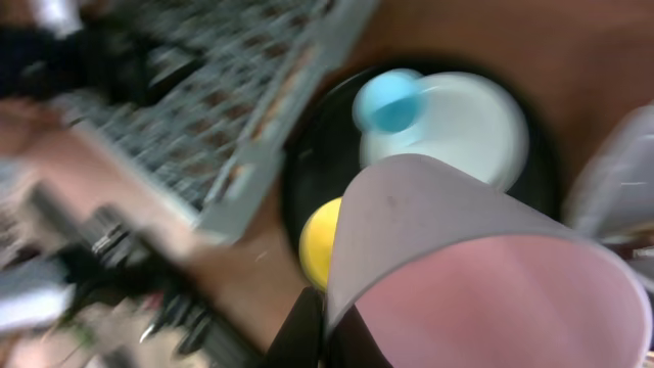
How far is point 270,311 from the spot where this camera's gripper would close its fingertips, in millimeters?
434

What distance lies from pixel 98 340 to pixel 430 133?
661 mm

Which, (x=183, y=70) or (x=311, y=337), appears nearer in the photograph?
(x=311, y=337)

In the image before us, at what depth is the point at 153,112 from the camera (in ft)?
2.01

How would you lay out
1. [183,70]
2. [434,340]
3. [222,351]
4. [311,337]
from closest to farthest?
[311,337] < [434,340] < [183,70] < [222,351]

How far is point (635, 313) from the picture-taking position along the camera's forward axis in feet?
0.24

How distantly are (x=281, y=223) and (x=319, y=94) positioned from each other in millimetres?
202

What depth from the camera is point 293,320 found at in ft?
0.24

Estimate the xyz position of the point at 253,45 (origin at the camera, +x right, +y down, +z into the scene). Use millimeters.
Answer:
(-119, -234, 562)

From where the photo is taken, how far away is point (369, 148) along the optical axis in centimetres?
46.1

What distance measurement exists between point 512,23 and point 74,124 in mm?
859

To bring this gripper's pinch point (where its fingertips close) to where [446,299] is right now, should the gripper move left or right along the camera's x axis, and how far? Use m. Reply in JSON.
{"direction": "right", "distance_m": 0.043}

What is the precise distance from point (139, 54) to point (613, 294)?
0.33 meters

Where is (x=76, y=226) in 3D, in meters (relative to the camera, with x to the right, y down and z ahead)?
(-0.506, 0.089, 0.670)

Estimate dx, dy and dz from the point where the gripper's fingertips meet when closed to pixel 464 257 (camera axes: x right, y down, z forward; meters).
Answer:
(0.051, -0.008, 0.025)

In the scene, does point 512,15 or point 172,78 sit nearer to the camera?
point 172,78

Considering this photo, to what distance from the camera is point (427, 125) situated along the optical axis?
0.45 meters

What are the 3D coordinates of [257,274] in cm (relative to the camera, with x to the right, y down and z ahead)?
(-10.3, 14.0, 50.9)

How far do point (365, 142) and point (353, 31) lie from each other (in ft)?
0.56

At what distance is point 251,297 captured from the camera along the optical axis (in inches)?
19.92

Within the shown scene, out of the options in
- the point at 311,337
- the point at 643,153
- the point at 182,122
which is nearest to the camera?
the point at 311,337

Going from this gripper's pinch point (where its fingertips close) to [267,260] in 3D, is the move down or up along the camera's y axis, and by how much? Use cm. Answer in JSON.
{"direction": "down", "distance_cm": 8.3}

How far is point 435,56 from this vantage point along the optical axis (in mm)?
451

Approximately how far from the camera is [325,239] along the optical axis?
432 millimetres

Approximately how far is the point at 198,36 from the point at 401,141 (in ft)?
1.40

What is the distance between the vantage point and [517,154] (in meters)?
0.39

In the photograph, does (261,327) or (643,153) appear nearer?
(643,153)
